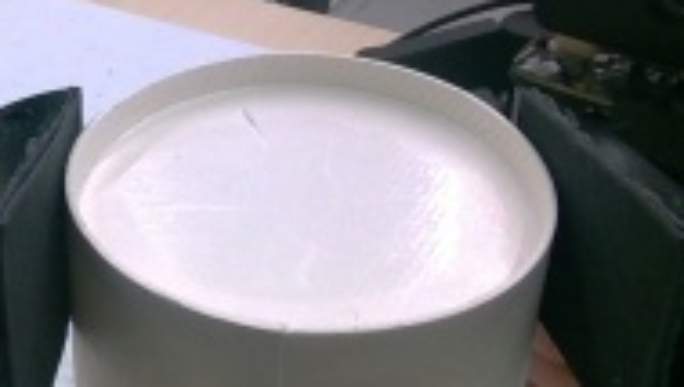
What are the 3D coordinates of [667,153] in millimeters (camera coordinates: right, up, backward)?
(61, 8, -160)

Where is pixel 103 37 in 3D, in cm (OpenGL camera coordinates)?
(-15.2, 9.9, -48.1)

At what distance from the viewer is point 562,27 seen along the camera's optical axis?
165mm

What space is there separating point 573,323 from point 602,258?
10mm

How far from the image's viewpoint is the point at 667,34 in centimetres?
15.0

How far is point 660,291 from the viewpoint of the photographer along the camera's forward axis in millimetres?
78

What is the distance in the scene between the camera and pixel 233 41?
0.503 metres

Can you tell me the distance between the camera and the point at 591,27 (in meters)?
0.160

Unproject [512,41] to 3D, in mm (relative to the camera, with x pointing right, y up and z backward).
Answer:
(37, 34, -180)

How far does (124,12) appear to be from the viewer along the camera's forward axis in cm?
51.5

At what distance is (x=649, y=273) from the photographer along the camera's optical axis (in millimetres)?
79

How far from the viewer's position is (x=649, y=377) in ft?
0.263

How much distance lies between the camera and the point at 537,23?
0.558ft
